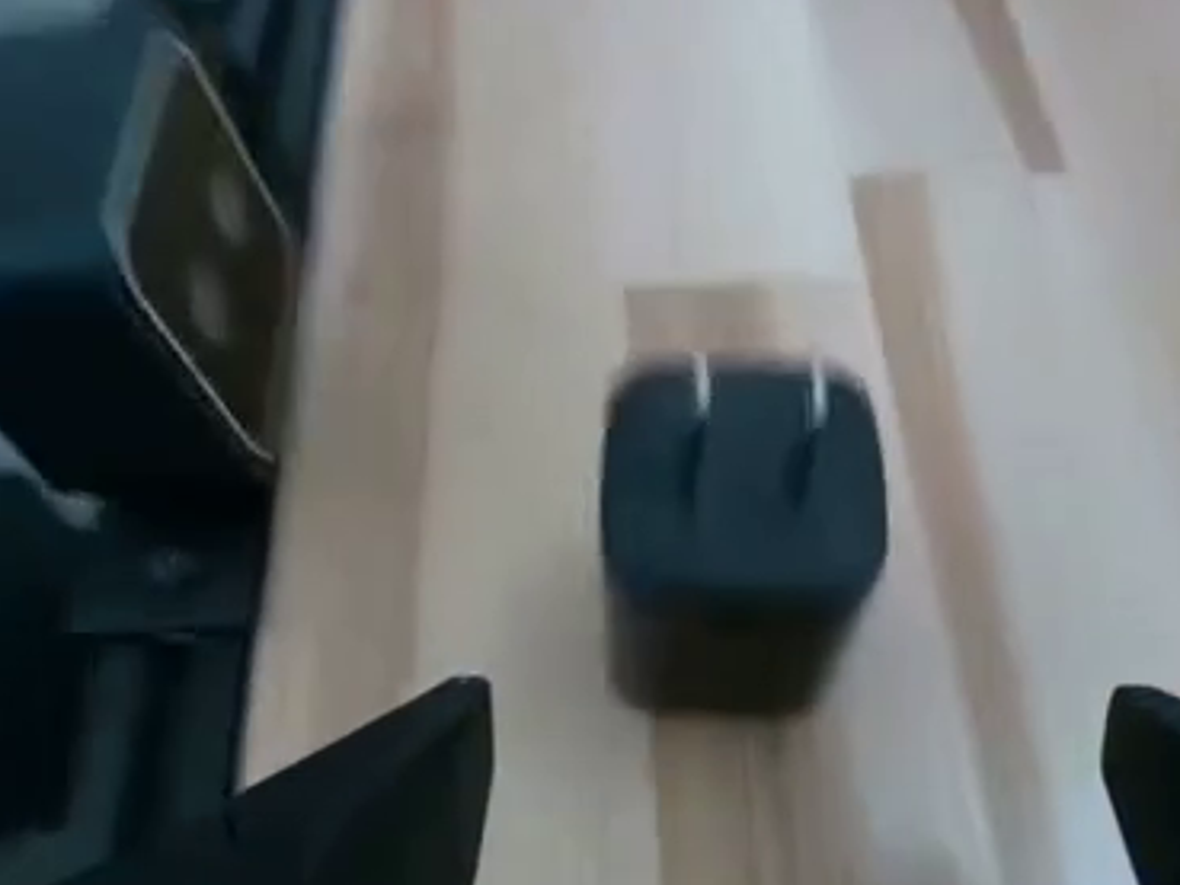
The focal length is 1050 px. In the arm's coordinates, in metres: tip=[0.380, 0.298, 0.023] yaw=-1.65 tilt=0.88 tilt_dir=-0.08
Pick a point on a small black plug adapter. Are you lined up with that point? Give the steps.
Small black plug adapter: pixel (740, 525)
Spot straight below the gripper: (787, 814)
Error right in the picture ≈ -0.008 m
Error up in the picture ≈ 0.020 m
Picture right, in the arm's axes = (cos(yaw), sin(yaw)) = (cos(-1.65), sin(-1.65)) = (-0.079, -0.997)
Picture up, in the arm's axes = (-sin(yaw), cos(yaw)) = (0.997, -0.079)
Move = error right · picture right + error up · picture up = -0.008 · (-0.079, -0.997) + 0.020 · (0.997, -0.079) = (0.021, 0.006) m
Goal = tip + move = (0.380, 0.298) + (0.021, 0.006) = (0.401, 0.304) m
Distance to move = √(0.021² + 0.006²) = 0.022 m
Lined up (within 0.02 m)? 0.022 ≥ 0.02, so no
